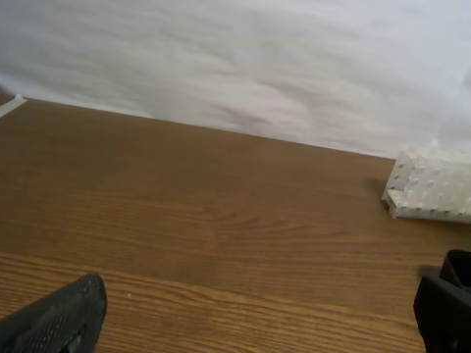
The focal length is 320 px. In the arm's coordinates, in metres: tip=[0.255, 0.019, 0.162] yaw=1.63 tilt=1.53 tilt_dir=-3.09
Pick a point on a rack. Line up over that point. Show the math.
Rack: pixel (456, 186)
Spot straight below the gripper: below the picture
Offset right in the picture: about 0.274 m
Offset up in the picture: about 0.331 m
Picture right, in the arm's axes = (cos(yaw), sin(yaw)) = (cos(1.63), sin(1.63)) = (-0.059, 0.998)
Picture up, in the arm's axes = (-sin(yaw), cos(yaw)) = (-0.998, -0.059)
Move = offset right * picture right + offset up * picture up = 0.274 * (-0.059, 0.998) + 0.331 * (-0.998, -0.059) = (-0.347, 0.254) m
Target = tip + move = (0.255, 0.019) + (-0.347, 0.254) = (-0.092, 0.273) m
Length of the move = sqrt((-0.347)^2 + 0.254^2) = 0.430 m
Lined up already (within 0.02 m)? 0.430 >= 0.02, so no
